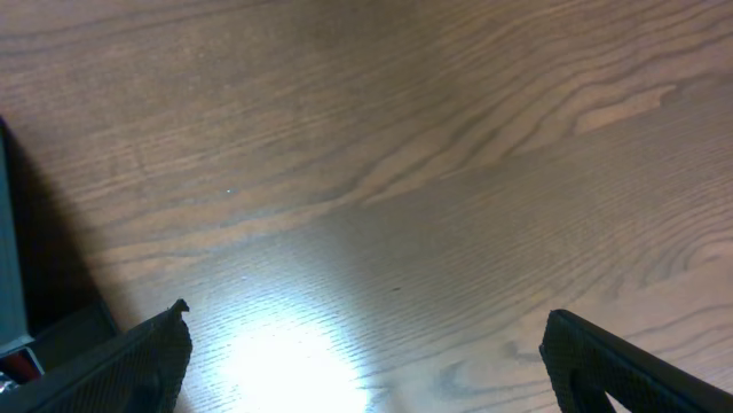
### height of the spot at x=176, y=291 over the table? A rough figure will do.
0 centimetres

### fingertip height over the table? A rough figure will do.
25 centimetres

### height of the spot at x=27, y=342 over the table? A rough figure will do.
8 centimetres

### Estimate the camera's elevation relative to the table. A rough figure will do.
34 centimetres

